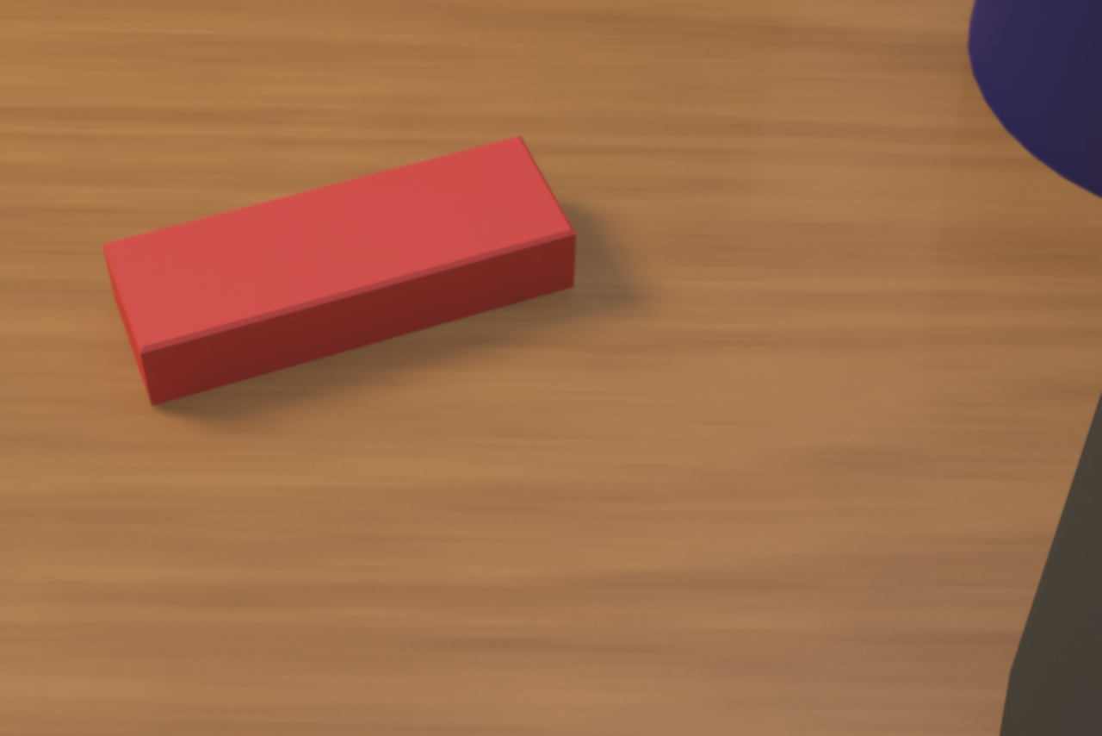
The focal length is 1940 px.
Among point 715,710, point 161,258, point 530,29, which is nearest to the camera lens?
point 715,710

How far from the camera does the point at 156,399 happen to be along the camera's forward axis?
354 millimetres

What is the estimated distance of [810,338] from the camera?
1.215 ft

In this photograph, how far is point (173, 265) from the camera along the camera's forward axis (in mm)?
357

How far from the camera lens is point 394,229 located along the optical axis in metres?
0.364

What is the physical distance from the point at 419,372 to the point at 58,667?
3.38 inches

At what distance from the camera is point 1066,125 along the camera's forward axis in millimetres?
392

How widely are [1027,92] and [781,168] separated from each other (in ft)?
0.172

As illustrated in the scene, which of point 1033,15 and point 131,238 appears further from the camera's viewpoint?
point 1033,15

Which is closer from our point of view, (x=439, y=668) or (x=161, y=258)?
(x=439, y=668)

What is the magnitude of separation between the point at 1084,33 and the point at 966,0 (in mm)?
64

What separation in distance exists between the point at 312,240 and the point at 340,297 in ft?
0.050

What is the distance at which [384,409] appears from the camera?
1.171ft

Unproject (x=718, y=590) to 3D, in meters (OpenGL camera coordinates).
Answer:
(0.029, -0.038, -0.333)

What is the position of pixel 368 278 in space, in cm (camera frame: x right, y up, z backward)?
(-3.3, 1.6, -35.6)

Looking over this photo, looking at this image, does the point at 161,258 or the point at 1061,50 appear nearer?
the point at 161,258

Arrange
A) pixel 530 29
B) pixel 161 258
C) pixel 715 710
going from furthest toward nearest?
pixel 530 29 → pixel 161 258 → pixel 715 710

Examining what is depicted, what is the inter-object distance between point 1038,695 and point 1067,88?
0.493ft

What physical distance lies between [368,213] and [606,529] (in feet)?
0.253

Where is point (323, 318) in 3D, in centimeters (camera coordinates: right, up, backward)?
(-4.2, 0.9, -35.5)

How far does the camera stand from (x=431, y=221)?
366 mm

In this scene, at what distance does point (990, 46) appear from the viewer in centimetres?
40.8

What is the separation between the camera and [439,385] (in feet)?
1.184
